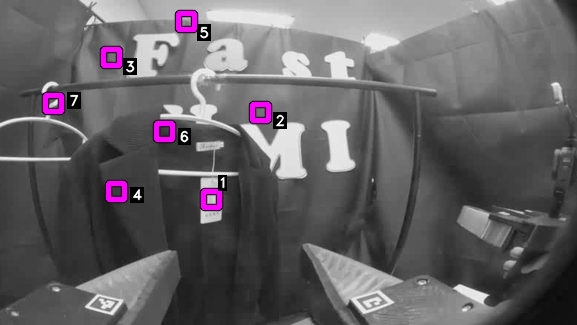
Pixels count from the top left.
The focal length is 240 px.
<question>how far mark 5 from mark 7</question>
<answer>104.9 centimeters</answer>
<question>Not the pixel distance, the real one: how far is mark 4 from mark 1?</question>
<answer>20.5 centimeters</answer>
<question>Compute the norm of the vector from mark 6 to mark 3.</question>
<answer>107.5 centimeters</answer>
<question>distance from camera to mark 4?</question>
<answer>21.2 centimeters</answer>
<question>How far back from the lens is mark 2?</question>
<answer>109.6 centimeters</answer>
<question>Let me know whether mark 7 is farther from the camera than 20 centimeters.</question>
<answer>yep</answer>
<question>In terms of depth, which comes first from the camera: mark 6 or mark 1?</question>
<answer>mark 6</answer>
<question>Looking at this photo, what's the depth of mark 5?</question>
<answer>102.0 centimeters</answer>
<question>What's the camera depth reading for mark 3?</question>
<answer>86.2 centimeters</answer>
